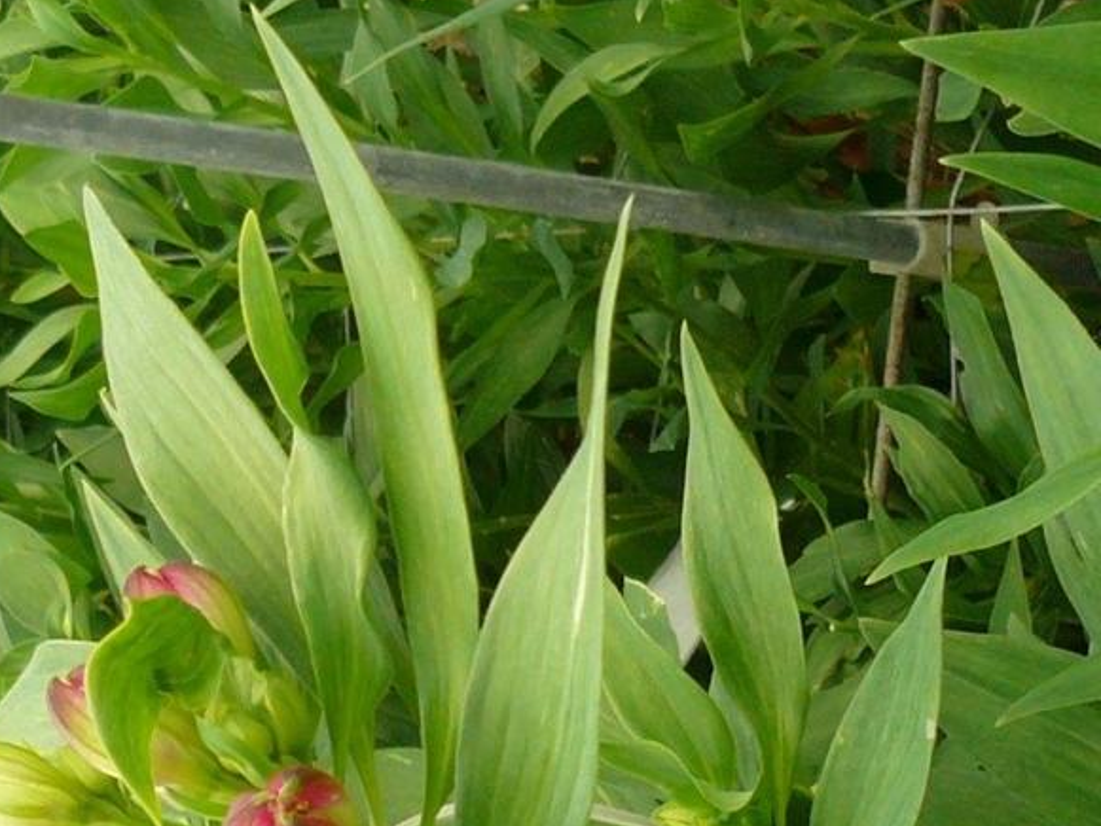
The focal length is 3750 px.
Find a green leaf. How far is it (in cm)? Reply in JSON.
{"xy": [398, 423], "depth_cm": 50.3}
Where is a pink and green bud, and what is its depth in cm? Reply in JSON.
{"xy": [16, 796], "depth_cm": 53.6}
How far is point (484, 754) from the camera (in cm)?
50.7
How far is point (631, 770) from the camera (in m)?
0.634
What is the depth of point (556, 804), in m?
0.498
